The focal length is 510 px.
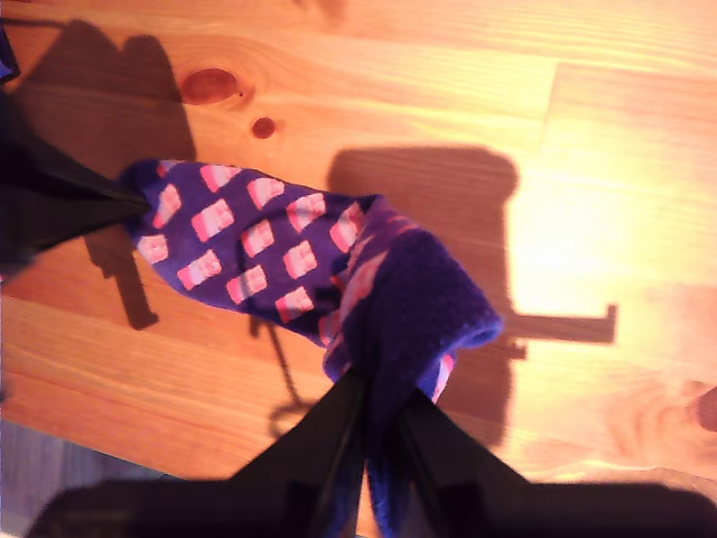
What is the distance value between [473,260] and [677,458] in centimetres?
14.0

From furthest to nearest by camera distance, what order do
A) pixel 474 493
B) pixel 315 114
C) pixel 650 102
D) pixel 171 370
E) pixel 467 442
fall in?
pixel 171 370, pixel 315 114, pixel 650 102, pixel 467 442, pixel 474 493

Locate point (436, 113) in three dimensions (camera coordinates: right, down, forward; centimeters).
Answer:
(3.7, -8.2, 26.8)

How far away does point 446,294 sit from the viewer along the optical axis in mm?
103

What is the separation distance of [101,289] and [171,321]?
2.08 inches

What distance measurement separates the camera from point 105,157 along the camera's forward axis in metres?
0.316

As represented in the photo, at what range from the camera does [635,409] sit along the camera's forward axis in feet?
0.845

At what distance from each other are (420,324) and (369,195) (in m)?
0.171

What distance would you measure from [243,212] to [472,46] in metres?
0.148

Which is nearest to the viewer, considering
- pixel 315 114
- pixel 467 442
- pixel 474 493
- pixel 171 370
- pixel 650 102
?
pixel 474 493

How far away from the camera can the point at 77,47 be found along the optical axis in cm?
31.4

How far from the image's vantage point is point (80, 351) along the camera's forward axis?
1.092 feet

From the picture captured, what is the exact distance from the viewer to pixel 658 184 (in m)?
0.247

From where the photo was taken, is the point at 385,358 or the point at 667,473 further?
the point at 667,473

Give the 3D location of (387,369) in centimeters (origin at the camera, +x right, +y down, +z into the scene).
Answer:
(0.4, 2.0, 10.1)

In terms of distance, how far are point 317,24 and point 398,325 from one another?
230mm

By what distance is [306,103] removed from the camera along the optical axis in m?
0.284

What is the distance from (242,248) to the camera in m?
0.281

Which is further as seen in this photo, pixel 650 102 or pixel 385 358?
pixel 650 102

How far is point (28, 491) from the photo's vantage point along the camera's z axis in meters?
0.352

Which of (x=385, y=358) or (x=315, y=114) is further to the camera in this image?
(x=315, y=114)

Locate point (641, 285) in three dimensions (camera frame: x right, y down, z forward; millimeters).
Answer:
(136, 8, 252)

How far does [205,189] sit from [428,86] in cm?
13.1
